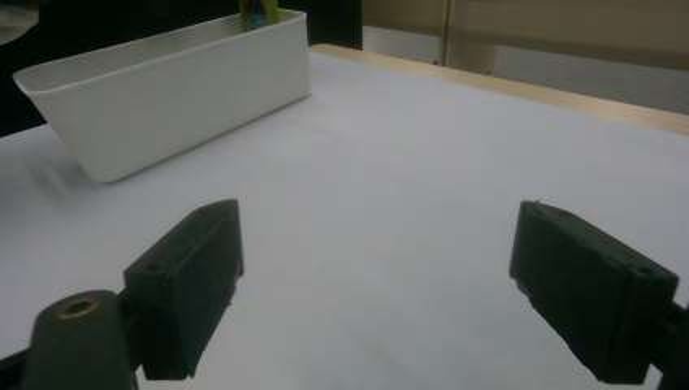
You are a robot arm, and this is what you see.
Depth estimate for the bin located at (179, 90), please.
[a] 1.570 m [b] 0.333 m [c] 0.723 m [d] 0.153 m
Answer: [b] 0.333 m
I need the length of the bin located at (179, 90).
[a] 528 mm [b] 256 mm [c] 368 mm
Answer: [b] 256 mm
